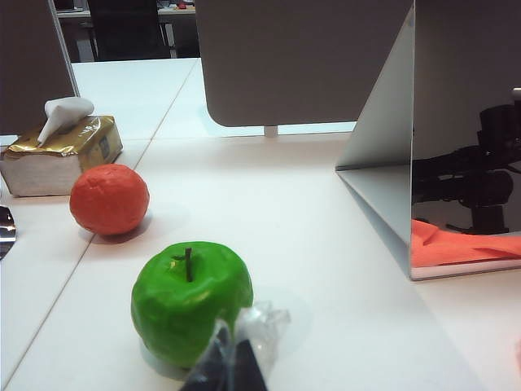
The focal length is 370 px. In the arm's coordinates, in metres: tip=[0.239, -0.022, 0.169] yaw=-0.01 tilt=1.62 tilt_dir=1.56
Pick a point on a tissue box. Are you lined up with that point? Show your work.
Tissue box: pixel (45, 170)
Where the gripper would land, going straight down: below the picture
Error right in the picture ≈ -0.264 m
Error up in the picture ≈ 0.342 m
Picture right, in the arm's axes = (cos(yaw), sin(yaw)) = (cos(-0.01), sin(-0.01)) = (1.000, -0.010)
Picture up, in the arm's axes = (-sin(yaw), cos(yaw)) = (0.010, 1.000)
Move = error right × picture right + error up × picture up = -0.264 × (1.000, -0.010) + 0.342 × (0.010, 1.000) = (-0.261, 0.345) m
New position = tip + move = (0.239, -0.022) + (-0.261, 0.345) = (-0.022, 0.323) m
Distance to move = √((-0.261)² + 0.345²) = 0.433 m
Lined up (within 0.02 m)? 0.433 ≥ 0.02, so no
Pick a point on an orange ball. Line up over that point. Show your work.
Orange ball: pixel (109, 195)
Where the gripper would land, going straight down: below the picture
Error right in the picture ≈ -0.145 m
Error up in the picture ≈ 0.243 m
Picture right, in the arm's axes = (cos(yaw), sin(yaw)) = (cos(-0.01), sin(-0.01)) = (1.000, -0.010)
Picture up, in the arm's axes = (-sin(yaw), cos(yaw)) = (0.010, 1.000)
Move = error right × picture right + error up × picture up = -0.145 × (1.000, -0.010) + 0.243 × (0.010, 1.000) = (-0.143, 0.244) m
New position = tip + move = (0.239, -0.022) + (-0.143, 0.244) = (0.096, 0.222) m
Distance to move = √((-0.143)² + 0.244²) = 0.283 m
Lined up before moving (within 0.02 m)? 0.283 ≥ 0.02, so no
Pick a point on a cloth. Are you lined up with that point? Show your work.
Cloth: pixel (435, 248)
Where the gripper would land, going straight down: below the picture
Error right in the picture ≈ 0.140 m
Error up in the picture ≈ 0.191 m
Picture right, in the arm's axes = (cos(yaw), sin(yaw)) = (cos(-0.01), sin(-0.01)) = (1.000, -0.010)
Picture up, in the arm's axes = (-sin(yaw), cos(yaw)) = (0.010, 1.000)
Move = error right × picture right + error up × picture up = 0.140 × (1.000, -0.010) + 0.191 × (0.010, 1.000) = (0.142, 0.190) m
New position = tip + move = (0.239, -0.022) + (0.142, 0.190) = (0.381, 0.168) m
Distance to move = √(0.142² + 0.190²) = 0.237 m
Lined up (within 0.02 m)? 0.237 ≥ 0.02, so no
